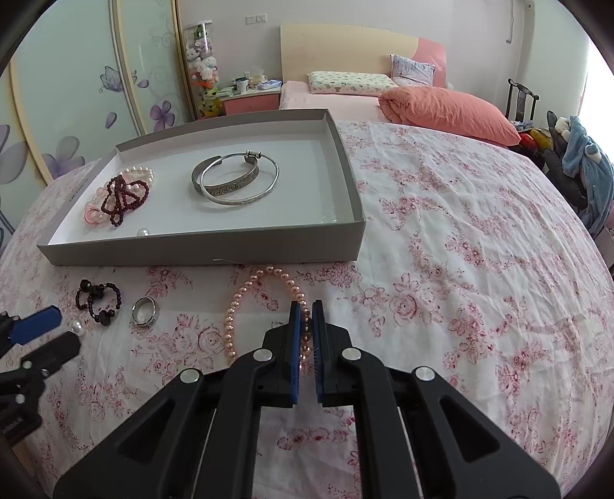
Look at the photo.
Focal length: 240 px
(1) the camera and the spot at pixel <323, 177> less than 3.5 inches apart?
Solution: no
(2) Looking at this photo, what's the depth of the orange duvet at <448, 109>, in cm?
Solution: 78.8
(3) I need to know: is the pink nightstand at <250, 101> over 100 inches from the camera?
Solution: no
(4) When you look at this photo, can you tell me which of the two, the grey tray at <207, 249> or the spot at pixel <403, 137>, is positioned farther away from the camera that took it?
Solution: spot at pixel <403, 137>
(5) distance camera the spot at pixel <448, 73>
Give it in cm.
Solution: 152.3
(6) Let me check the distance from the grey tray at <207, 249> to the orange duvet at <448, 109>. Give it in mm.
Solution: 1148
